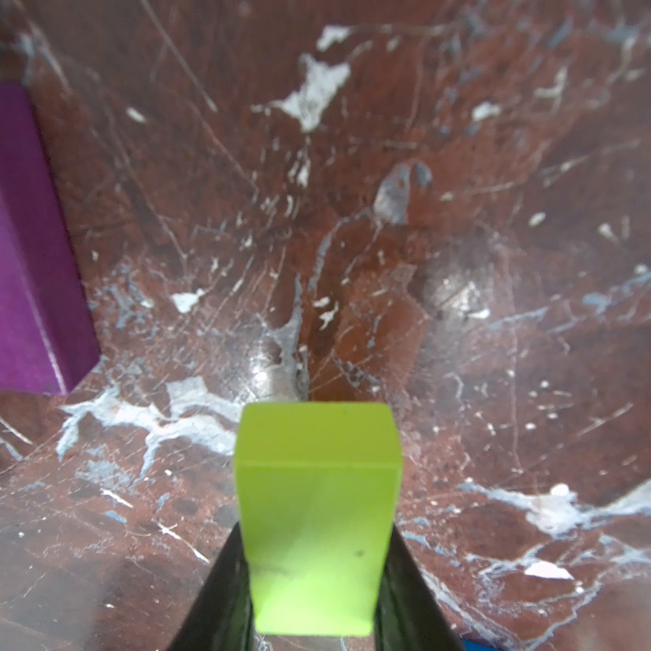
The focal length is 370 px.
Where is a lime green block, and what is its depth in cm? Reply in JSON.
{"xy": [318, 459], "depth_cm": 6.2}
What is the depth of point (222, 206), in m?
0.075
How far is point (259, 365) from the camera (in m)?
0.095
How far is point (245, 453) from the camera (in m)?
0.063
